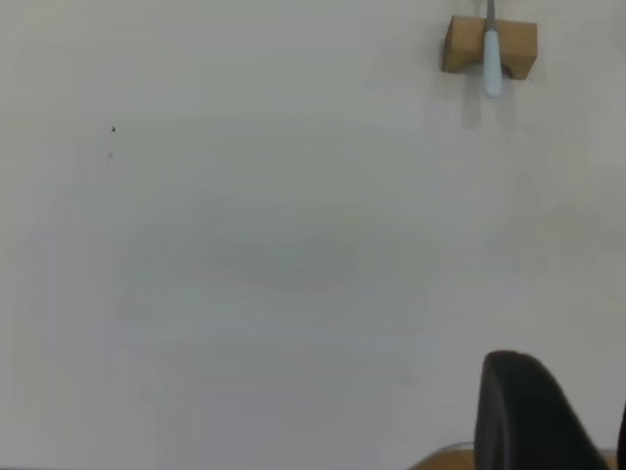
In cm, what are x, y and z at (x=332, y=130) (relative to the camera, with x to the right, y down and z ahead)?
(1.8, -9.8, 72.5)

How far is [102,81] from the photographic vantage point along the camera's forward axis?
0.738m

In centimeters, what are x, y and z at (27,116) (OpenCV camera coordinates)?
(-26.6, -11.1, 71.9)

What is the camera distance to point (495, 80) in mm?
713

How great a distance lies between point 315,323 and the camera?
645 mm

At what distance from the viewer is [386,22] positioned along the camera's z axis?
0.781 metres

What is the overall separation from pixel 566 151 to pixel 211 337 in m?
0.365

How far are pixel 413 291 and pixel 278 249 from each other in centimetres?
12.0

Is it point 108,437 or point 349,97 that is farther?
point 349,97

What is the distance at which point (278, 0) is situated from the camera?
788mm

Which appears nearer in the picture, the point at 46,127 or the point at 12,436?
the point at 12,436

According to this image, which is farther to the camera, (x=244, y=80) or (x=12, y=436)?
(x=244, y=80)

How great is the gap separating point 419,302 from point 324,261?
8.8cm

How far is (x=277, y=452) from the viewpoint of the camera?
0.599 metres

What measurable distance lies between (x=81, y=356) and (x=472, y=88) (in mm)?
434

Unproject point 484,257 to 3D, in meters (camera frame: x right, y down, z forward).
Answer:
(0.147, 0.019, 0.677)

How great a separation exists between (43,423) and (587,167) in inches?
20.29

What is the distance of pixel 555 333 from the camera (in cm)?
65.0

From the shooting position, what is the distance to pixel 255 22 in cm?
77.6

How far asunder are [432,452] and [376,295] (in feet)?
0.438

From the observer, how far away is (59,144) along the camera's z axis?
0.707m
